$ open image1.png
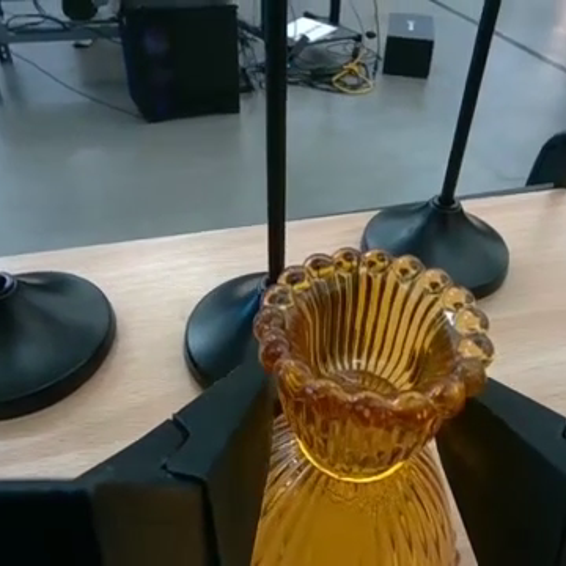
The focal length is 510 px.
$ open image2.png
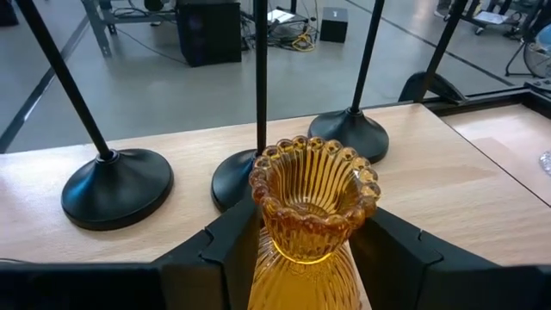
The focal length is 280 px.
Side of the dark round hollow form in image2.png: left.
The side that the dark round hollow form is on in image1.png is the left.
